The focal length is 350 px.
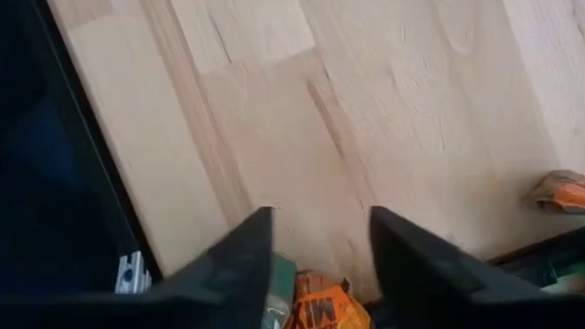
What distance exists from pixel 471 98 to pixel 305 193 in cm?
14.6

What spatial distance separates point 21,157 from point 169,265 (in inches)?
6.18

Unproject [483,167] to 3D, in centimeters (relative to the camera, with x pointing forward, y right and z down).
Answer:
(26.2, 14.7, 0.2)

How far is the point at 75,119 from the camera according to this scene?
27.9 centimetres

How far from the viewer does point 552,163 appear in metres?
0.26

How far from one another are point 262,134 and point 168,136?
0.08m

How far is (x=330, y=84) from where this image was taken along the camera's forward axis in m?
0.26

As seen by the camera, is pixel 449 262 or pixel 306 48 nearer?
pixel 449 262

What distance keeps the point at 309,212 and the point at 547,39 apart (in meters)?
0.22

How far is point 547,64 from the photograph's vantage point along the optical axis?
0.824 ft

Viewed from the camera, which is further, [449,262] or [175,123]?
[175,123]

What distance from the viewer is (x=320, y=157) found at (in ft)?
0.89

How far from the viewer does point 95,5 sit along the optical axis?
27.2cm

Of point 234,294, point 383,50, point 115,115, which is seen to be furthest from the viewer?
point 115,115

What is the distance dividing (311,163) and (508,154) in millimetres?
150

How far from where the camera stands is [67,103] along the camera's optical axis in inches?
10.96

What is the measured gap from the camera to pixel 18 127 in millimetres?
285

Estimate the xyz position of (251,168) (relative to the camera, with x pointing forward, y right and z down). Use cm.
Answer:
(27.6, -3.3, 0.3)

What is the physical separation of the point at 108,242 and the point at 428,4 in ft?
1.05

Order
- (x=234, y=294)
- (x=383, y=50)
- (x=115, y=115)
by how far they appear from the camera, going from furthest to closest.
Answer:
(x=115, y=115), (x=383, y=50), (x=234, y=294)

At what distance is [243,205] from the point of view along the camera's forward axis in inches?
11.02

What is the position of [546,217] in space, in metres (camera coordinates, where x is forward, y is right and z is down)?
(0.262, 0.196, 0.041)
